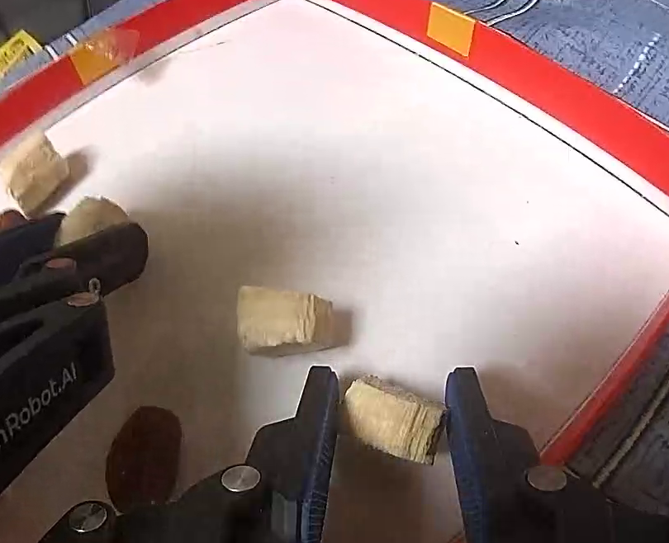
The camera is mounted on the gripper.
What's the distance from my viewpoint to the surface at (594, 168)?
Answer: 16.4 centimeters
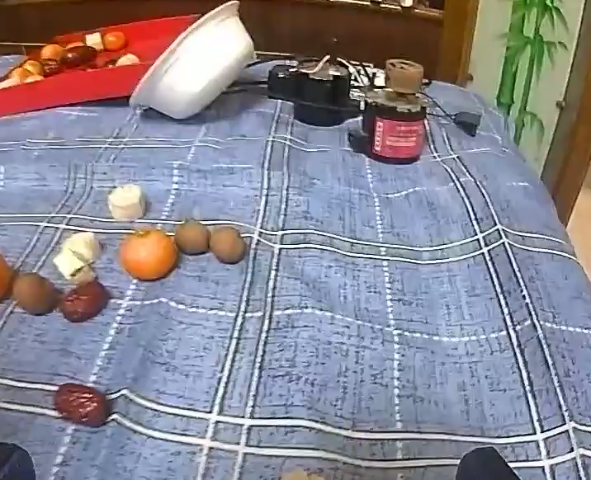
What's the distance from my viewpoint to the surface at (340, 251)?
Answer: 32.8 centimeters
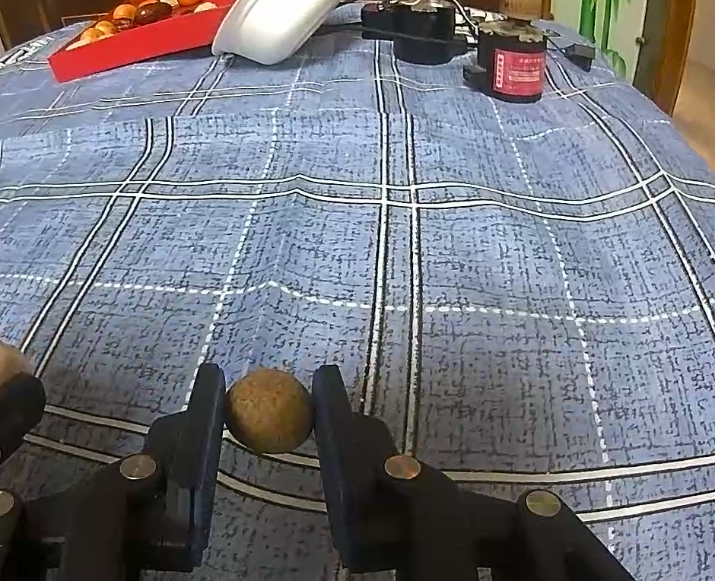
What's the distance from my viewpoint to the surface at (172, 11)?
Answer: 50.3 centimeters
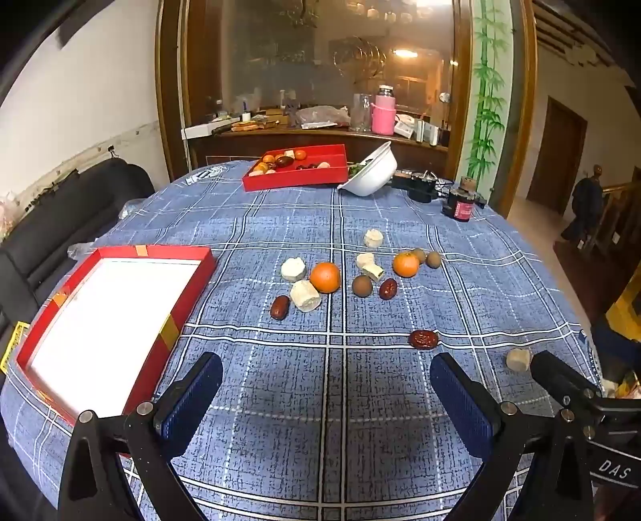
What's the distance from my viewpoint to the surface at (471, 338)?
Answer: 21.8 centimeters
